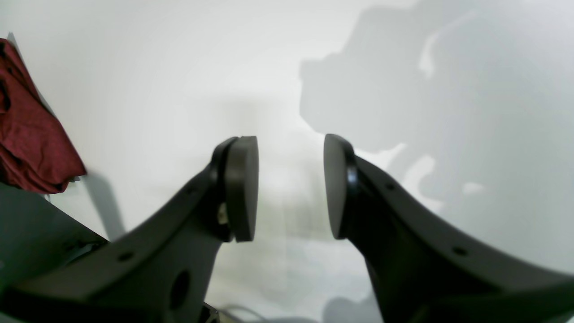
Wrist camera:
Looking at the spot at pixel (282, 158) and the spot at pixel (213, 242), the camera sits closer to the spot at pixel (213, 242).
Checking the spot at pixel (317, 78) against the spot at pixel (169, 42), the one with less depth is the spot at pixel (317, 78).
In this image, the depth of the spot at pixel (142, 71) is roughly 21 cm.
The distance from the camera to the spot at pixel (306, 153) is 17 cm.
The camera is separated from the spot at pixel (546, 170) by 12 cm.
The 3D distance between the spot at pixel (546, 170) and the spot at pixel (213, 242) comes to 16 cm.
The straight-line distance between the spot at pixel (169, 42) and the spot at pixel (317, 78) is 12 cm.
